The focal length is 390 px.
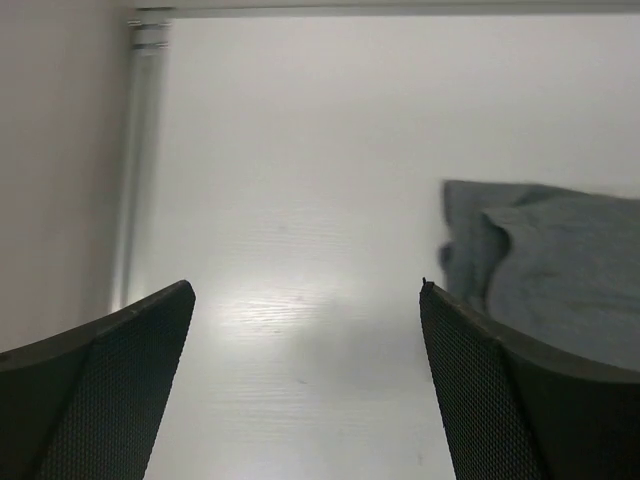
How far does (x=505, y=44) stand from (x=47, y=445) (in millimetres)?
586

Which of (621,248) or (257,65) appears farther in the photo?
(257,65)

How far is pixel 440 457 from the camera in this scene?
40.3cm

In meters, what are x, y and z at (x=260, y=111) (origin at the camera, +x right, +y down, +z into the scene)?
(-0.073, -0.162, 0.479)

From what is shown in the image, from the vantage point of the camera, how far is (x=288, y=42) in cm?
49.7

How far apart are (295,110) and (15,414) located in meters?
0.458

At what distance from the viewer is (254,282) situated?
44.0 cm

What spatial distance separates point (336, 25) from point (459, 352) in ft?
1.651

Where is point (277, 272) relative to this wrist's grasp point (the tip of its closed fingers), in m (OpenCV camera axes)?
(-0.042, 0.016, 0.292)

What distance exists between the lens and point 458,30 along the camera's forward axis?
0.498 meters

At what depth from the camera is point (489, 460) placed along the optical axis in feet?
0.283

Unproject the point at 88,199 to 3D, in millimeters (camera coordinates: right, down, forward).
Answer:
(-263, -50, 442)

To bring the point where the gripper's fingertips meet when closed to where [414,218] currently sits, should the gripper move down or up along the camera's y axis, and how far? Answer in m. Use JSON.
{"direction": "up", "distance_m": 0.046}

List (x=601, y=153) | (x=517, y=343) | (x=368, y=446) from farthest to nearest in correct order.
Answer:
(x=601, y=153), (x=368, y=446), (x=517, y=343)

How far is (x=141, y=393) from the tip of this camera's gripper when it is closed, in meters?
0.065

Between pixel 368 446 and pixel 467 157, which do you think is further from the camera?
pixel 467 157

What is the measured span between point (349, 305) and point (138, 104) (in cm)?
35.7

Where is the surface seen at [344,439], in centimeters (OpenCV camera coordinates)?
(2.6, 20.4, 40.8)

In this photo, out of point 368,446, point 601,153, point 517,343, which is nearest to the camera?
point 517,343

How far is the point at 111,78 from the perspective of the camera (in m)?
0.482

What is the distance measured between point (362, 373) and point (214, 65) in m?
0.411

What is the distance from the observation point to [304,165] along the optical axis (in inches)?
18.30

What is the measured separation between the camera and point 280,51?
1.622ft

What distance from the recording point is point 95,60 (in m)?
0.454

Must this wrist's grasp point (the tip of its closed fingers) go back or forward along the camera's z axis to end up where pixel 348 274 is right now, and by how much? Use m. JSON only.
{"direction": "forward", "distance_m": 0.291}

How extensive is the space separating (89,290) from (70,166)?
0.136 metres

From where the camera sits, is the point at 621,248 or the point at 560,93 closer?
the point at 621,248
